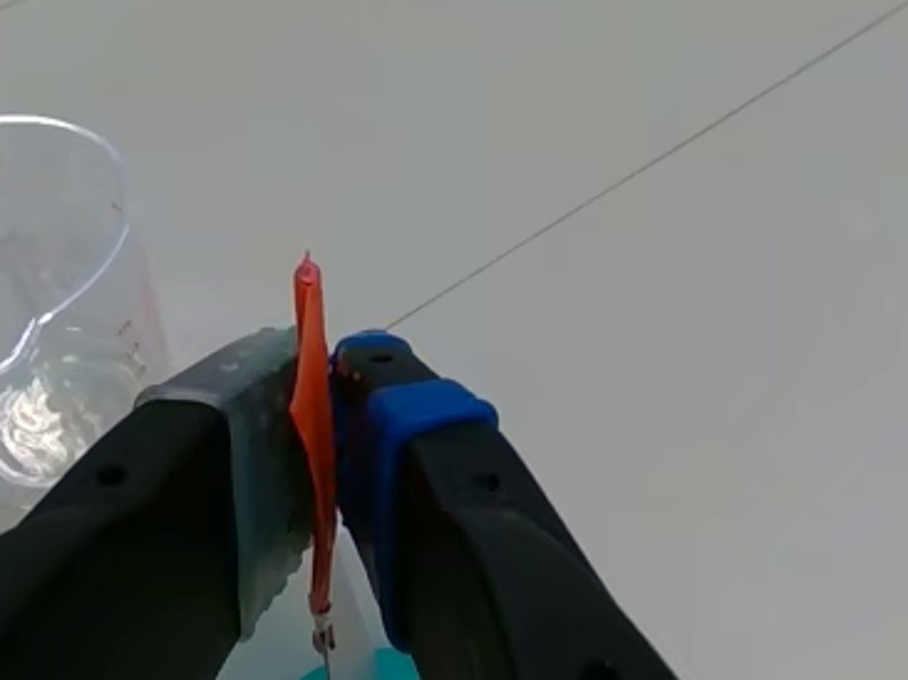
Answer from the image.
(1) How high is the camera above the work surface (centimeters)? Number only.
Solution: 28
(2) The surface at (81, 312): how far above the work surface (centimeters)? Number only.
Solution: 9
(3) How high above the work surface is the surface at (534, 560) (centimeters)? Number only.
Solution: 21
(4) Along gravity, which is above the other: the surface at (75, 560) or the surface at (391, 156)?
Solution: surface at (75, 560)
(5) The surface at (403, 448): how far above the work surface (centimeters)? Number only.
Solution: 20
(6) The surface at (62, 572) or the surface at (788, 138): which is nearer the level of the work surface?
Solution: surface at (788, 138)
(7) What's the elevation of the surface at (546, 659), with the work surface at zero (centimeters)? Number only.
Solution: 22
